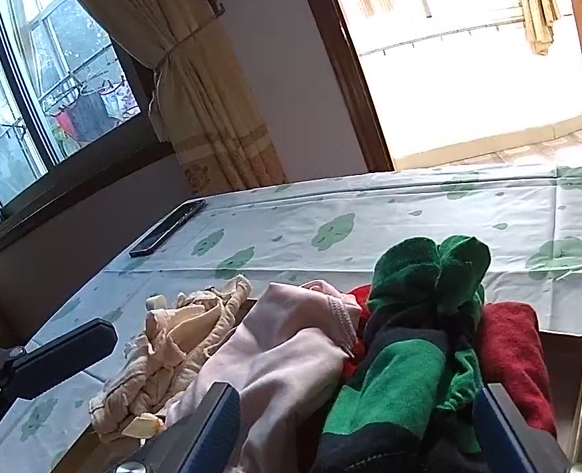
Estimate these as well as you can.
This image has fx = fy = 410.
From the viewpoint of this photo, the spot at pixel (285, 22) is 101.8 cm away.
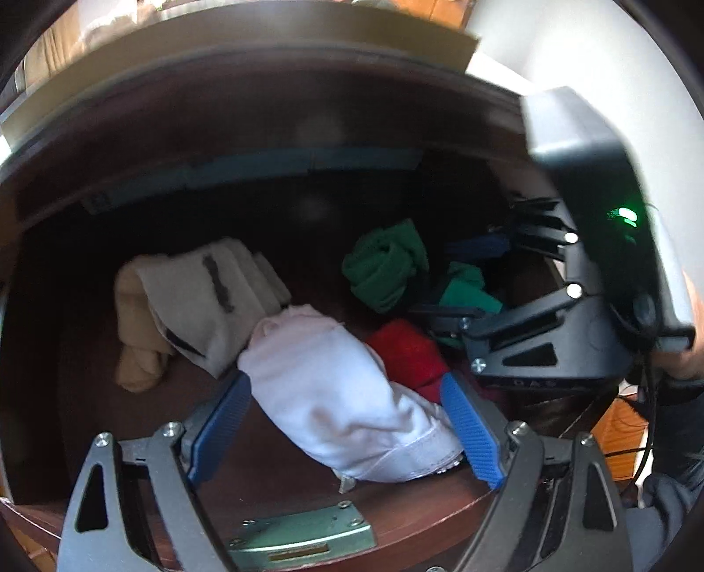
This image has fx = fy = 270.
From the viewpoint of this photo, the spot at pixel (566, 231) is 12.9 cm away.
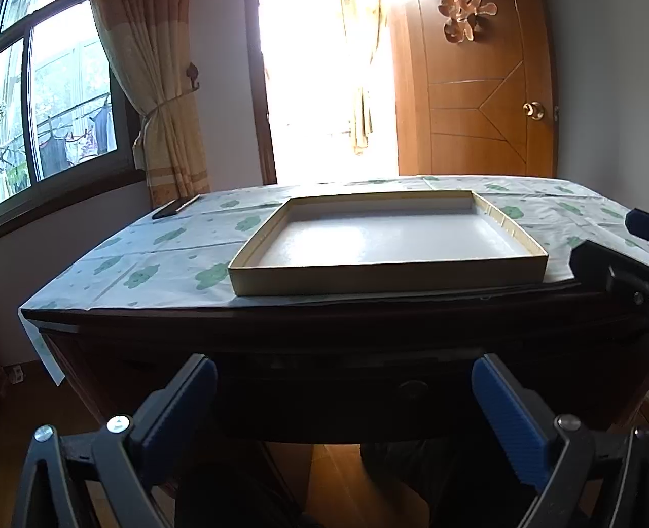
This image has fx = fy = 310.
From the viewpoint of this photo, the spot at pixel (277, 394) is 29.0 cm away.
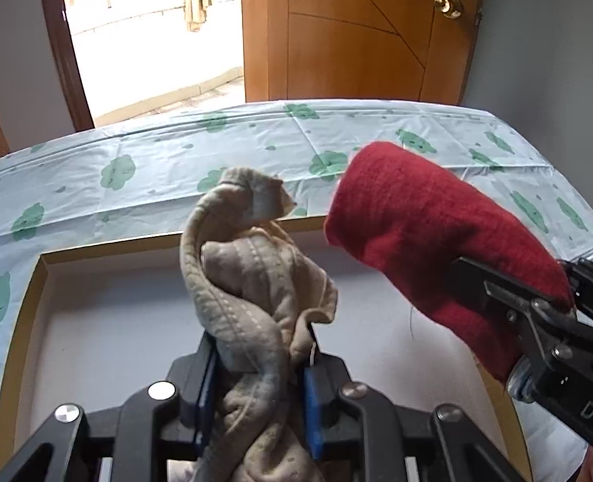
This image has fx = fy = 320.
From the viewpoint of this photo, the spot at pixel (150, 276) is 21.7 cm away.
